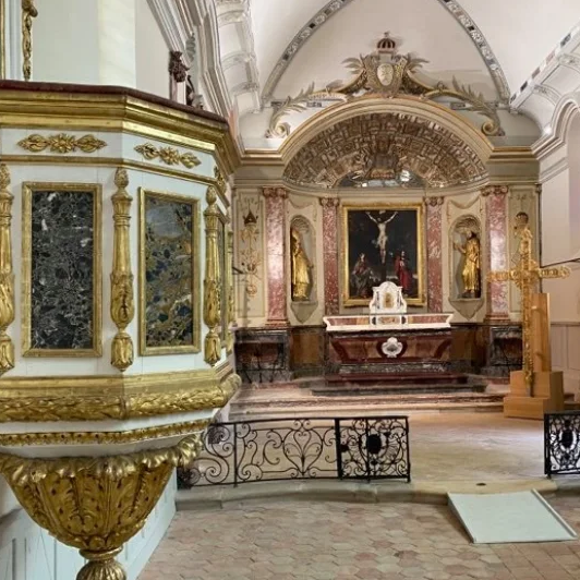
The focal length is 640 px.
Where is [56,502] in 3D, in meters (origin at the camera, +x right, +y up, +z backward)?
(-0.83, -0.75, -2.23)

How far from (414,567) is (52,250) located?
348 centimetres

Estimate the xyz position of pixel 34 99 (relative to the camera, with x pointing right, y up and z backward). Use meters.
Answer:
(-0.84, 0.62, -2.10)

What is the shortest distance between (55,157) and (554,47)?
10731 mm

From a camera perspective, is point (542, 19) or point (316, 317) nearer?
point (542, 19)

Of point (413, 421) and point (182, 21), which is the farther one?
point (413, 421)

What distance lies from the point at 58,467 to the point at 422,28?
1183 cm

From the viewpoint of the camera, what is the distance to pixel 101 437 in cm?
211

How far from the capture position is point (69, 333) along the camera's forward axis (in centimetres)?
213

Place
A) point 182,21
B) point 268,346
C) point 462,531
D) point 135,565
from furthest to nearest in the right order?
point 268,346 > point 182,21 > point 462,531 > point 135,565

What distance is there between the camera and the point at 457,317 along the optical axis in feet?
43.6

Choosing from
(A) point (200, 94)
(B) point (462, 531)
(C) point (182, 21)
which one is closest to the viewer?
(B) point (462, 531)

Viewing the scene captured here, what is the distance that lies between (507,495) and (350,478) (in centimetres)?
142

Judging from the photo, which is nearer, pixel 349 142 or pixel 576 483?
pixel 576 483

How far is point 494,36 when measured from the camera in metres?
11.9

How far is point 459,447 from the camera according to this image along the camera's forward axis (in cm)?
766

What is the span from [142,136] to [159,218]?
288 millimetres

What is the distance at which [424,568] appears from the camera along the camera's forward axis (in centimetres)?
440

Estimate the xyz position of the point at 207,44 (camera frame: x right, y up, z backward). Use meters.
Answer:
(-0.97, 2.88, -7.58)

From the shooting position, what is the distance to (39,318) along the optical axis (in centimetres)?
213

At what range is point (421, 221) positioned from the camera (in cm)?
1365

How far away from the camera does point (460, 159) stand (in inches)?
526

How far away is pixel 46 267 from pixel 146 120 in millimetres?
610
